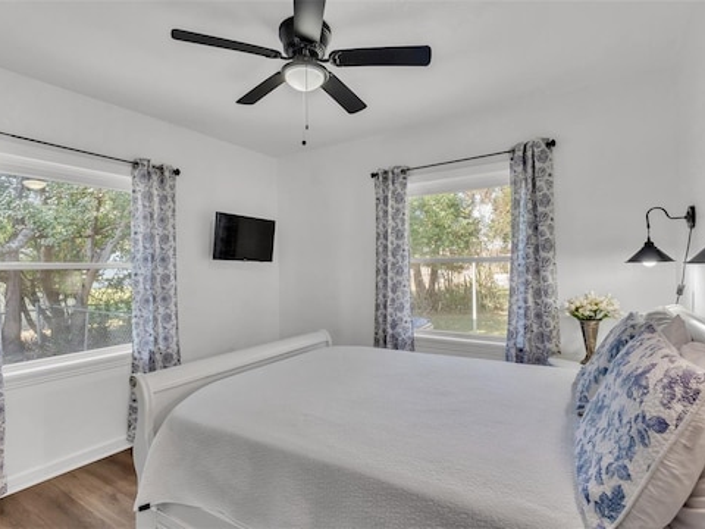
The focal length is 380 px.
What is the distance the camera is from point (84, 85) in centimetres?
254

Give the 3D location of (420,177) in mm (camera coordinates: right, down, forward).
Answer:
(591, -767, 3386)

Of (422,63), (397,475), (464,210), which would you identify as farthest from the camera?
(464,210)

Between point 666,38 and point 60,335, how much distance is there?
13.9 ft

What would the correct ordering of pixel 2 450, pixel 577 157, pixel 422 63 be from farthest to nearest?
pixel 577 157
pixel 2 450
pixel 422 63

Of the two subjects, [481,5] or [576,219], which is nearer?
[481,5]

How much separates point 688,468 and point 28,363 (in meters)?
3.30

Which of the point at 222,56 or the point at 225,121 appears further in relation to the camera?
the point at 225,121

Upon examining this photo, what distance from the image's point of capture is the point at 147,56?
2222 mm

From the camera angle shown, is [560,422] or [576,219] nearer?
[560,422]

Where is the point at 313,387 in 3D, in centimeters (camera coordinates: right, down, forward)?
(-20, 60, 188)

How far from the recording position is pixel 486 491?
3.48 feet

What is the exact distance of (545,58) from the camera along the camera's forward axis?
2.36 metres

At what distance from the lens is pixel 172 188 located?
3.13 m

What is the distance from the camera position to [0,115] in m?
2.29

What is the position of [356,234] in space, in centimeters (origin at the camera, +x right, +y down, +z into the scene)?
(3, -29, 371)

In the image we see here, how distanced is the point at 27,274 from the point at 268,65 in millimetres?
2131

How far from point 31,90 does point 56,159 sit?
44 cm

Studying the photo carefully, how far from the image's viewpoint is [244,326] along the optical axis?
12.6 ft

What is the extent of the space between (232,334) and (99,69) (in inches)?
93.6

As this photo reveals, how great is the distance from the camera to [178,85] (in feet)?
8.43

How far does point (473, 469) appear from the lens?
3.78ft

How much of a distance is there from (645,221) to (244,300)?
3329 millimetres
